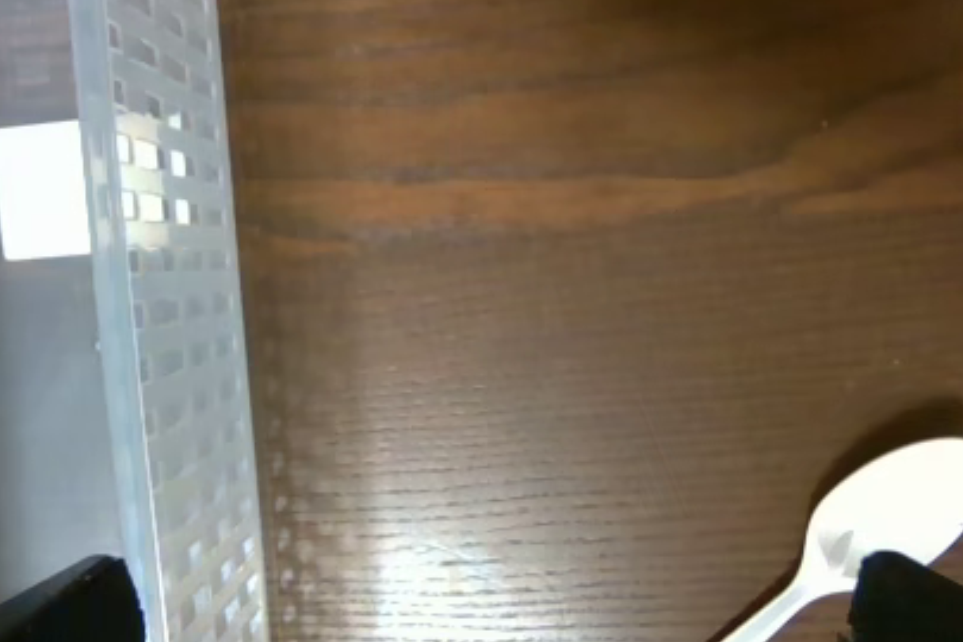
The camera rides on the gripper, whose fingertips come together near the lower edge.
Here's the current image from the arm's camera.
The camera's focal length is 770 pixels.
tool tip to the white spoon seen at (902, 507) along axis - 0.125 meters
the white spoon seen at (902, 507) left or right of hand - right
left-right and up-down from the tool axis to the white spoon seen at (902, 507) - 0.131 meters right / 0.078 meters down
